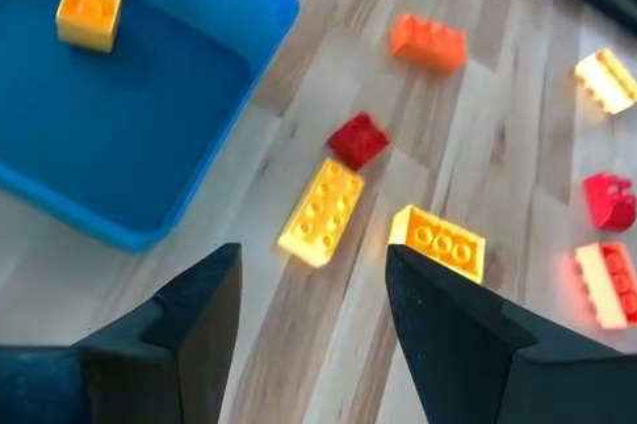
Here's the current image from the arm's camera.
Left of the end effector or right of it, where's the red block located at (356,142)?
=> right
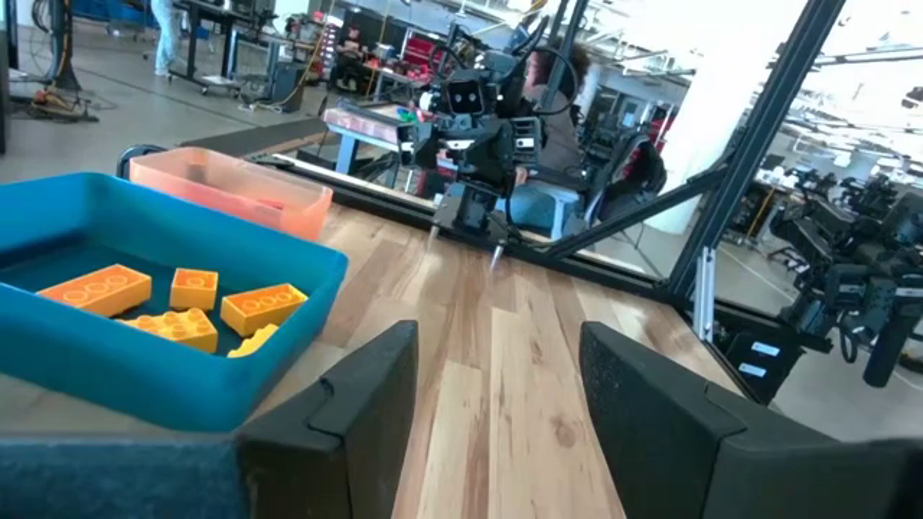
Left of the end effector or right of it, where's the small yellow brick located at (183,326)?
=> left
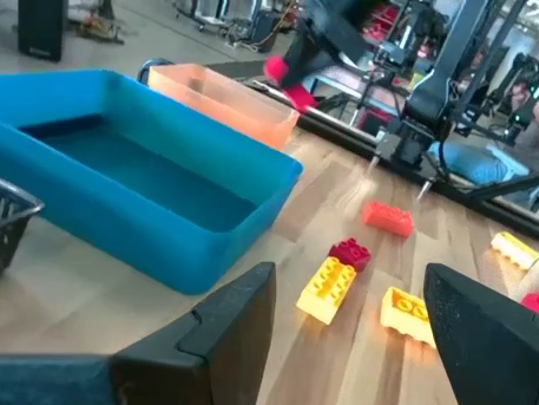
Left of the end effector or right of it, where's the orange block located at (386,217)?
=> right
